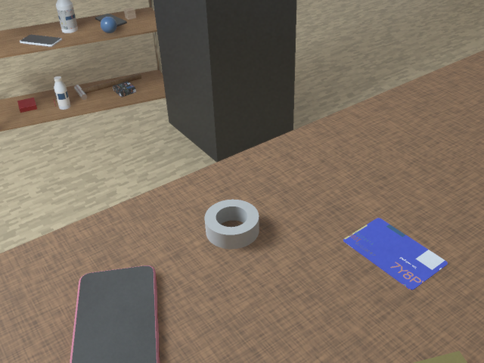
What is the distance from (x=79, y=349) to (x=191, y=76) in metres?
1.610

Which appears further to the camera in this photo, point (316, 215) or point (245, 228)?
point (316, 215)

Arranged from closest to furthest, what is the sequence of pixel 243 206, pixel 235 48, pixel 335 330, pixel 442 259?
pixel 335 330, pixel 442 259, pixel 243 206, pixel 235 48

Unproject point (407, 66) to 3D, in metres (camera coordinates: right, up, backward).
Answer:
(0.799, 0.552, -2.665)

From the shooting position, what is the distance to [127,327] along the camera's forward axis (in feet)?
1.521

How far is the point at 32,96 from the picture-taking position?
99.75 inches

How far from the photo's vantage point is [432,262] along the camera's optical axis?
0.522 m

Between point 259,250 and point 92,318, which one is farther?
point 259,250

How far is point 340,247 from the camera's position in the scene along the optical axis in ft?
1.782

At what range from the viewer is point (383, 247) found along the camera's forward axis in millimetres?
540

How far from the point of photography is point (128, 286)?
1.643 feet

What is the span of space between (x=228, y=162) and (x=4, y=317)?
29.9 centimetres

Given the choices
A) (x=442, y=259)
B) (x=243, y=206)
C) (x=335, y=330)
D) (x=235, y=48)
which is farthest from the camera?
(x=235, y=48)

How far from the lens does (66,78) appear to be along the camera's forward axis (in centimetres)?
268.9

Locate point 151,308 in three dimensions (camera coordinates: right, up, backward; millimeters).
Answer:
(-78, -110, -480)

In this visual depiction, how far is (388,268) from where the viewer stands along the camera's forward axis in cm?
51.7

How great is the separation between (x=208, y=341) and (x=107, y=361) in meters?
0.082

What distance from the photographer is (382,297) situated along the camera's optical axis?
0.491 m

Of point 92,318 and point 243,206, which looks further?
point 243,206

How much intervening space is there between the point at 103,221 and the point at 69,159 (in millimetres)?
1626

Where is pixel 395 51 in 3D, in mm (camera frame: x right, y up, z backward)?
(776, 658, -2807)

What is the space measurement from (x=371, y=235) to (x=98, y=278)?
0.879ft

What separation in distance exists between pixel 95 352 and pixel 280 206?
0.245 m
